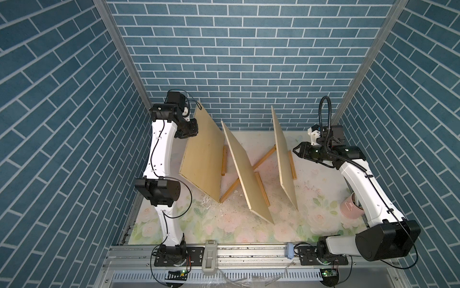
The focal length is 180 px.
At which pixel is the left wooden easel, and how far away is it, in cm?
(224, 168), 96.7 cm
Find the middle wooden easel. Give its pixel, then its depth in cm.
(225, 169), 96.3 cm
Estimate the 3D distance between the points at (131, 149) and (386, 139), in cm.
123.5
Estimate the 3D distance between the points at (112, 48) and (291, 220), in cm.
116.2
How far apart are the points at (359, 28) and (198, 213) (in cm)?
114.0
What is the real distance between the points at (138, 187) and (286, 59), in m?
0.86
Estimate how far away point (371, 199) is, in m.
0.45
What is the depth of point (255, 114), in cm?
116.3
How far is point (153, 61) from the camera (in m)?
0.90
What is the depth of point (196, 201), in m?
0.91
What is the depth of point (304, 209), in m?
0.89
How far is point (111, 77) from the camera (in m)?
0.78
